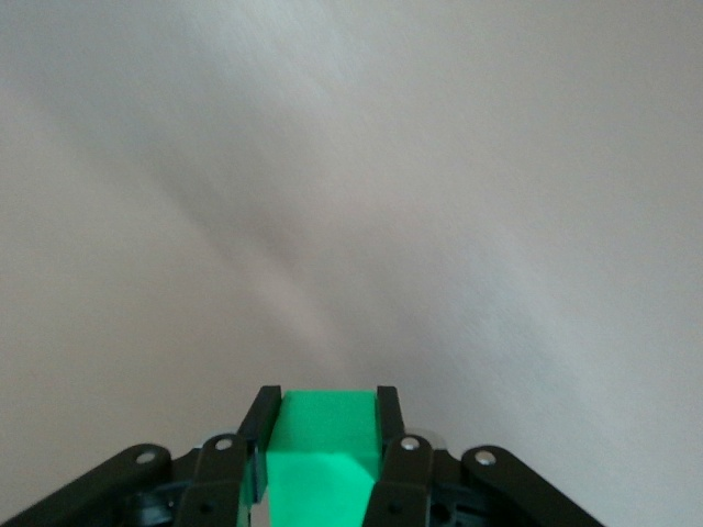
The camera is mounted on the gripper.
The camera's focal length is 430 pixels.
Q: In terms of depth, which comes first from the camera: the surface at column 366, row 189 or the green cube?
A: Between the surface at column 366, row 189 and the green cube, the one closer to the camera is the green cube.
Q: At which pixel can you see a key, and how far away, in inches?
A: The camera can't see the key from here.
